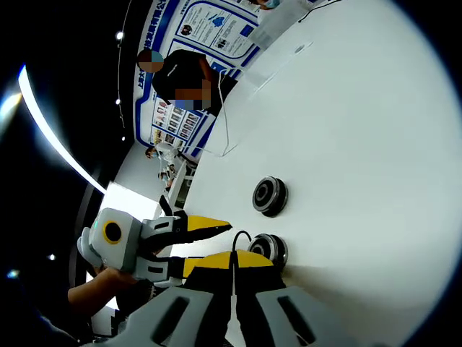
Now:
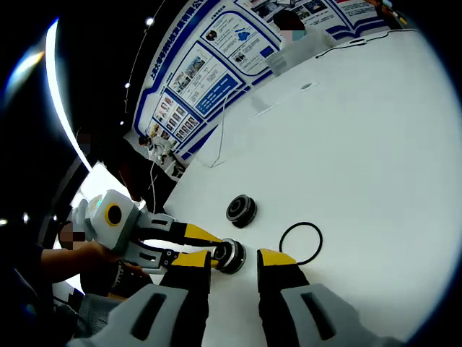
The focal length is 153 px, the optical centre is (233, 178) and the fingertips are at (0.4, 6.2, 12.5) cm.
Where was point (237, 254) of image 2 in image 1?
[277, 253]
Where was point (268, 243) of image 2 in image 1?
[312, 230]
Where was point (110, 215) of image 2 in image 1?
[109, 234]
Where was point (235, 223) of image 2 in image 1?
[266, 212]
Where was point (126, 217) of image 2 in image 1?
[128, 232]
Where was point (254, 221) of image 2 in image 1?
[288, 206]
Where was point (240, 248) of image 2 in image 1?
[279, 244]
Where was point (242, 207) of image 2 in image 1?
[271, 191]
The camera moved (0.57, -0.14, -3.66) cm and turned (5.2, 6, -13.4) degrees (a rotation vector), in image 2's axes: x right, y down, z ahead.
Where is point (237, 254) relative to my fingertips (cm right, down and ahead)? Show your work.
Same point in image 1: (277, 253)
Lens distortion: large, but it mostly cancels out here
Corrected for the turn = (277, 253) rotated by (-5.2, -6, 13.4) degrees = (241, 276)
Shift in y = 276 - 254 = 22 px
Pixels from centre = 276 - 178 = 98 px
Depth = (focal length · move down - pixels from centre · move ahead) / shift = (153 · (-0.14) - 98 · (-3.66)) / 22 = (-21.42 - (-358.68)) / 22 = 337.26 / 22 = 15.3 cm
Right of the camera ≈ 0.4 cm
Down from the camera ≈ 8.2 cm
Offset = (right, down, depth) - fingertips = (0.4, 8.2, 15.3) - (0.4, 6.2, 12.5) = (0.0, 2.0, 2.8) cm
Would closing now pinch that exact spot? no
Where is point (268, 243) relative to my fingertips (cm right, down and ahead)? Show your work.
Same point in image 1: (312, 230)
Lens distortion: too large to triangulate
Depth ≈ 15.1 cm
Right of the camera ≈ 3.7 cm
Down from the camera ≈ 6.9 cm
Offset = (right, down, depth) - fingertips = (3.7, 6.9, 15.1) - (0.4, 6.2, 12.5) = (3.3, 0.7, 2.6) cm
Would closing now pinch that exact spot? no
